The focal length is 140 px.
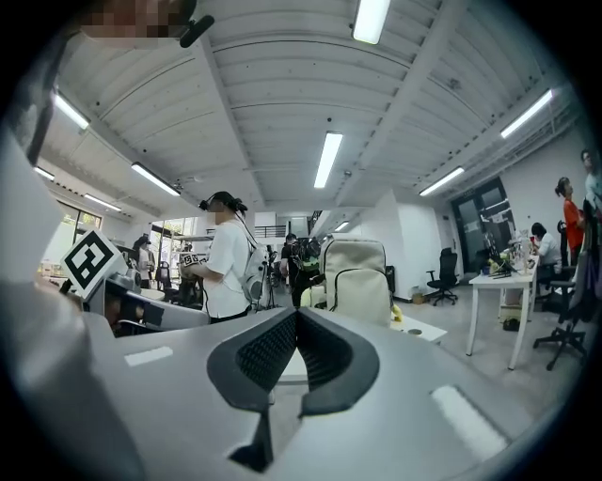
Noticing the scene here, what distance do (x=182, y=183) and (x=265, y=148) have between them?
7.026 feet

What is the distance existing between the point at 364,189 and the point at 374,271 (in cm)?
342.4

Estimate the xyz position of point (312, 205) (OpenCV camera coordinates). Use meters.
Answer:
(0.389, -0.933, 3.928)

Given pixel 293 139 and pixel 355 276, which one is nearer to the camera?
pixel 355 276

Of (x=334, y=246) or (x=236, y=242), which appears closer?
(x=334, y=246)

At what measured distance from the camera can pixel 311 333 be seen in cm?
8.2

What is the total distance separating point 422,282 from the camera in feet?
8.726

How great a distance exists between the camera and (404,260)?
9.360ft

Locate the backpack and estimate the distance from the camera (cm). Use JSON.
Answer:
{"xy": [359, 275], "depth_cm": 54.1}

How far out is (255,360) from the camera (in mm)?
57

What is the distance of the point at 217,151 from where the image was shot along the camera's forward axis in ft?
6.347

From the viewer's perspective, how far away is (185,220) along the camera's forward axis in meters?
3.785

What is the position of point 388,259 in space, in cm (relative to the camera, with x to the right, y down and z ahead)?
(238.9, 58.3, 340.9)

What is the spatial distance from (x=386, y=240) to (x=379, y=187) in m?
1.441

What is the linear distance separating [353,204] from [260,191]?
2718 millimetres

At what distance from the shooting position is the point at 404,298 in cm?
273.4

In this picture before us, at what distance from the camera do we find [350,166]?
2.555m

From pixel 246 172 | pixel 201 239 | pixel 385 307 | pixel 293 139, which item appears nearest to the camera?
pixel 385 307
